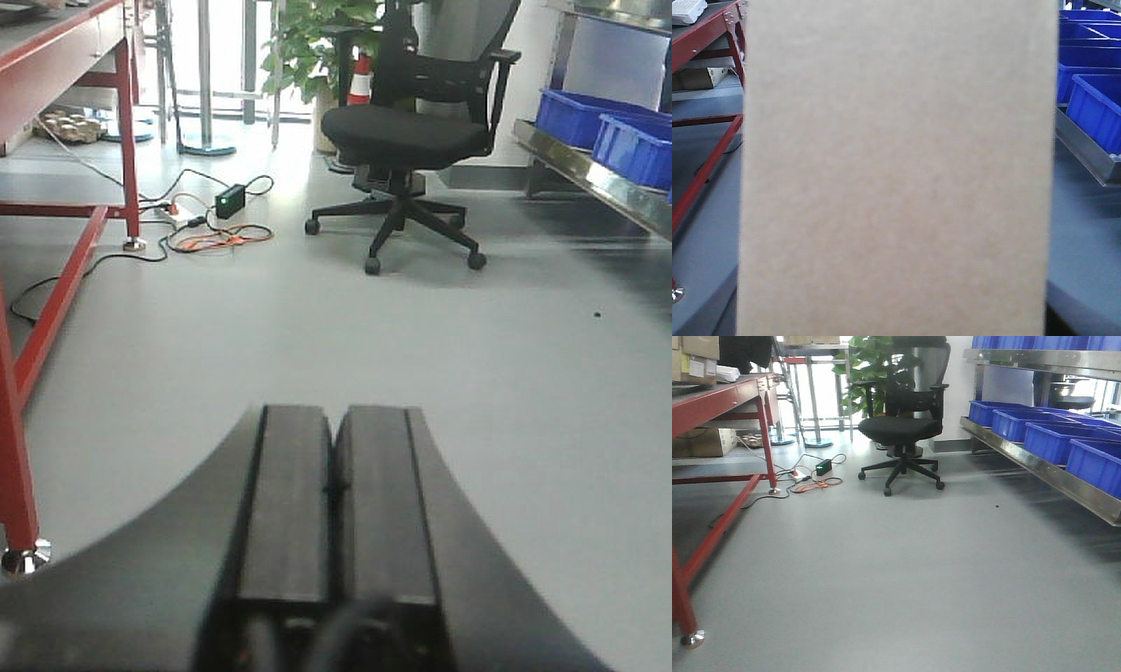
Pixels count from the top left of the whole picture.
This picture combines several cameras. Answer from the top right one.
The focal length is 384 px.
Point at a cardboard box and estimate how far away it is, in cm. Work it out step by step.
Location: (895, 187)
Edge pixels: (741, 181), (1051, 192)
Size in the image = sqrt((1051 - 741)^2 + (192 - 181)^2) = 310 px
Physical size: about 5.4 cm
Distance from the camera = focal length * physical size / size in the image = 384 * 5.4 / 310 = 6.7 cm
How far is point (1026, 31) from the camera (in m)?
0.065
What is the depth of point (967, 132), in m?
0.067
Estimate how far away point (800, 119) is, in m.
0.068
